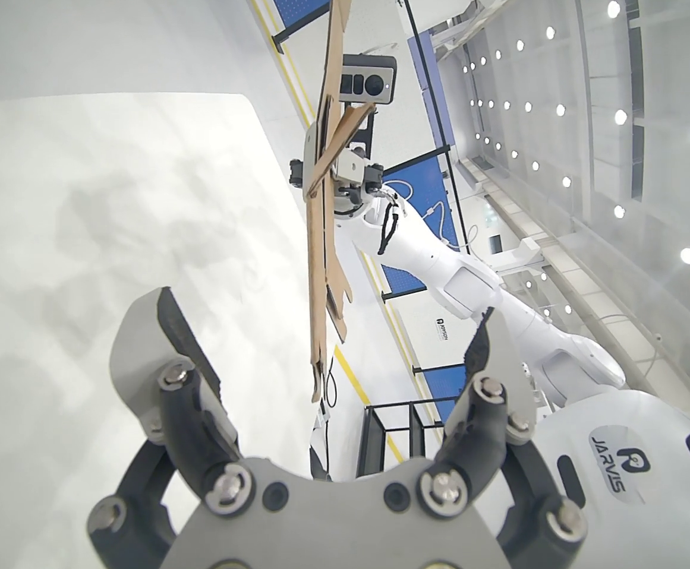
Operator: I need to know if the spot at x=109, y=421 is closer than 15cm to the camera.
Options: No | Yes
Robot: No
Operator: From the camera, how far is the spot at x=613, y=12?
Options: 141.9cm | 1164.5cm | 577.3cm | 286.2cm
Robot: 286.2cm
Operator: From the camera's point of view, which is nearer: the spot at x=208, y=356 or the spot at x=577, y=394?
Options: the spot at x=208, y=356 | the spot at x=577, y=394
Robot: the spot at x=208, y=356
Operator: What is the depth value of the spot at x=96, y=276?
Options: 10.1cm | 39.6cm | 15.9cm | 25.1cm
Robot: 25.1cm
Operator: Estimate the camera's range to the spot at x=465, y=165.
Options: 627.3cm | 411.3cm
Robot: 627.3cm
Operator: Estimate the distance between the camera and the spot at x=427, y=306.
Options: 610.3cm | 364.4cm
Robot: 364.4cm
